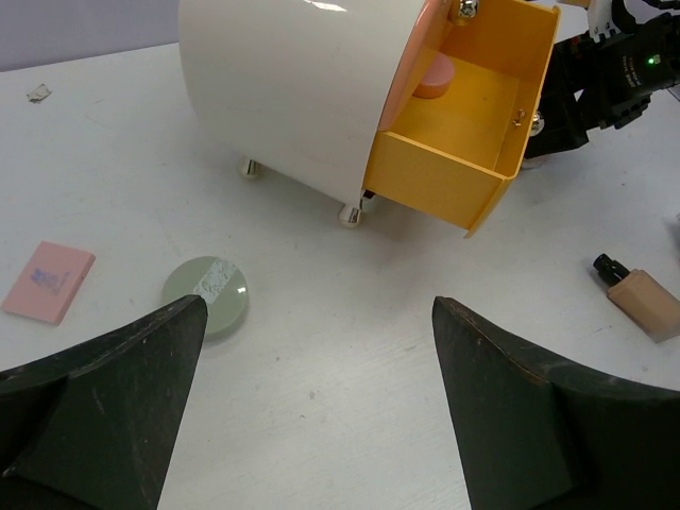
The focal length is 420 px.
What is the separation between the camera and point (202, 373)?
14.57 inches

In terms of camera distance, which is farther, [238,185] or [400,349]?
[238,185]

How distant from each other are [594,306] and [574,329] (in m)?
0.039

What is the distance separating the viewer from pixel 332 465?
0.346m

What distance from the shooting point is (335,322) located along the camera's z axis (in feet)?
1.321

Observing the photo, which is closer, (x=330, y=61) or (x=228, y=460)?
(x=330, y=61)

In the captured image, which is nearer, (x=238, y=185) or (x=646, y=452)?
(x=646, y=452)

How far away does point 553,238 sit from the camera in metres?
0.470

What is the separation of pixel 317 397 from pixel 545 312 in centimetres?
25.0

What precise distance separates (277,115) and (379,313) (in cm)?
21.1

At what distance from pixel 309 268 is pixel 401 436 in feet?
0.587

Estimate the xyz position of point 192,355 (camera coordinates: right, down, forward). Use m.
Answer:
(-0.046, 0.032, 0.138)

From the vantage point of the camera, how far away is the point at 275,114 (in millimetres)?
299

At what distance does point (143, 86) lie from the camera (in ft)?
1.696

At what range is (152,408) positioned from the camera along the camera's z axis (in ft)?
0.354

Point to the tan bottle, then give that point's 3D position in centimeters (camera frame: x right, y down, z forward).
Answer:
(645,303), at (31.2, 4.4, 41.1)

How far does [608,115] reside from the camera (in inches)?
15.69

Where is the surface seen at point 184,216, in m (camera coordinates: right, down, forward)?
(-0.156, -0.045, 0.440)
